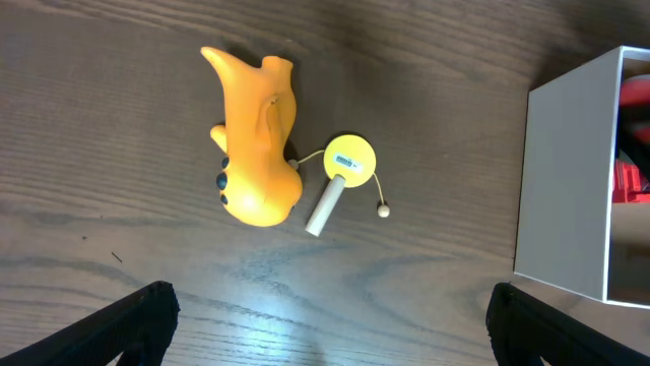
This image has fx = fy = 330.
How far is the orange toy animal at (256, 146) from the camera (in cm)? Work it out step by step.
True span: about 13.1 cm
Opposite edges: (247, 65), (265, 226)
Span in the image = sqrt((265 - 247)^2 + (226 - 65)^2) = 162 px
Depth = focal length * true span / span in the image = 330 * 13.1 / 162 = 26.7 cm
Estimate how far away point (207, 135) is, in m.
0.32
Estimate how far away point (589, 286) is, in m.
0.23
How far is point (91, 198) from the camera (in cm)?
30.6
